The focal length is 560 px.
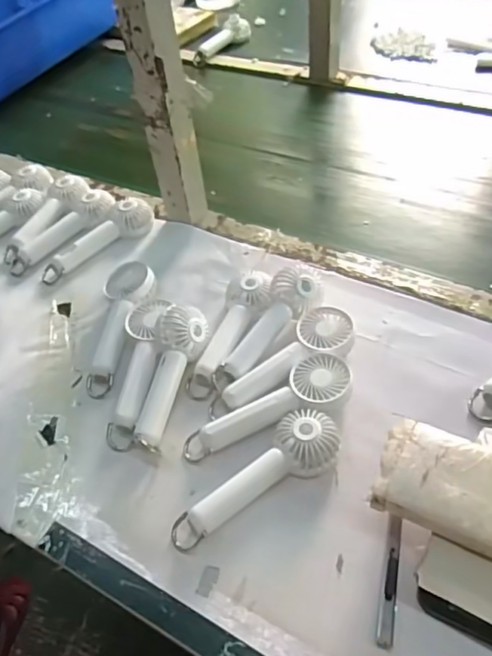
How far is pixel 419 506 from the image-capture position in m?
0.405

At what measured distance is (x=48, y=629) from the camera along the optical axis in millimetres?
1096

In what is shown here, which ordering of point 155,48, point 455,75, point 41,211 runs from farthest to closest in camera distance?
point 455,75 > point 41,211 > point 155,48

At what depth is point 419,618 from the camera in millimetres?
401

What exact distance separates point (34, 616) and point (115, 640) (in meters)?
0.180

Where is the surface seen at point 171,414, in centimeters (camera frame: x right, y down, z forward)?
(-7.1, 8.3, 53.6)

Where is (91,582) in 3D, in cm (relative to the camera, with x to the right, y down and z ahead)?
(-12.3, 20.3, 44.7)

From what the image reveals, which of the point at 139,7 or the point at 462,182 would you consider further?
the point at 462,182

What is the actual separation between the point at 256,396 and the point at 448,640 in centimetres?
24.7

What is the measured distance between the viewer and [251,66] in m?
1.072

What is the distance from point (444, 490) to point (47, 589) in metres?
1.001

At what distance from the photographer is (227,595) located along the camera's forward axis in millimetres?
427

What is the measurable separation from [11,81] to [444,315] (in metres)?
0.941

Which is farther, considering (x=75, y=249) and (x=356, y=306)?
(x=75, y=249)

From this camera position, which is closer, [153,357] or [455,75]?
[153,357]

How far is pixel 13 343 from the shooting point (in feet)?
2.047

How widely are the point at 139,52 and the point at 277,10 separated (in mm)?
814

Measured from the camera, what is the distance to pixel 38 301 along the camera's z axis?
0.671 meters

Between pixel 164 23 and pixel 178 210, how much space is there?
21.5 cm

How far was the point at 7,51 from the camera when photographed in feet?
3.462

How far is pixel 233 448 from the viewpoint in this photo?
50.2 centimetres

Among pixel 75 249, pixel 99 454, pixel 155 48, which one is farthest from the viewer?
pixel 75 249

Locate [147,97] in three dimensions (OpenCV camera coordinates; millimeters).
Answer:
(-108, -252, 626)
